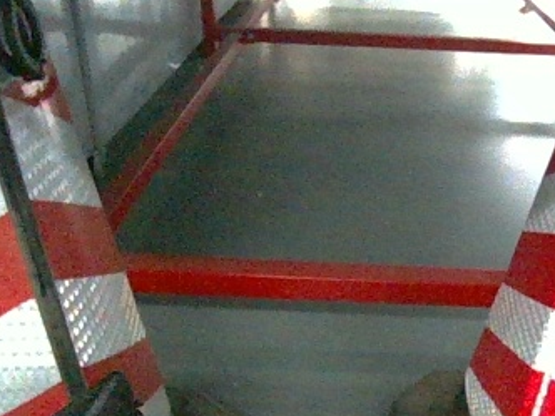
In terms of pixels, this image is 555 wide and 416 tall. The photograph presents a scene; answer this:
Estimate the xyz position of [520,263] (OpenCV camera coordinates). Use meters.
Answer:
(0.235, 0.053, 0.627)

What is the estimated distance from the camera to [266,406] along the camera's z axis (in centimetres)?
87.3

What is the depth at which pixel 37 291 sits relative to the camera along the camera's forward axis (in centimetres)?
46.8

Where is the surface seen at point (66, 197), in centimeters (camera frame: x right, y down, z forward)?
(-15.0, -0.6, 51.4)

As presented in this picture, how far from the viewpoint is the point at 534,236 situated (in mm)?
603

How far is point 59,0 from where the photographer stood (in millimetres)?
1222

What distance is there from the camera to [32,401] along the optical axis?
492mm

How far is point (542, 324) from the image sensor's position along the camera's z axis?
0.556m

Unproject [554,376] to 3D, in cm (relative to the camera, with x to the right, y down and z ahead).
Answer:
(23.9, 14.6, 55.1)

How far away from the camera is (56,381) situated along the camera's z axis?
1.606ft

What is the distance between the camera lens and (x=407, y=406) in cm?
83.3

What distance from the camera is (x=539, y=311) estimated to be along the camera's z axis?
0.568 metres
